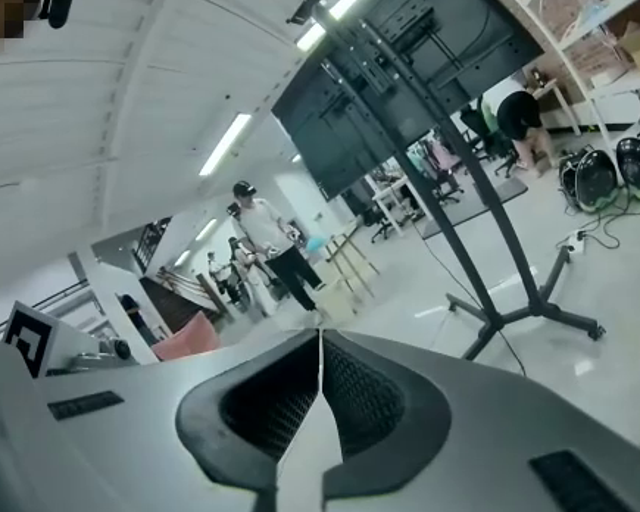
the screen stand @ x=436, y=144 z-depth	286 centimeters
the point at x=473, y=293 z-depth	130 centimeters
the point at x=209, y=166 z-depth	287 centimeters
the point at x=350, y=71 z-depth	72 centimeters
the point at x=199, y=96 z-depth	192 centimeters
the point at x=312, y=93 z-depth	96 centimeters
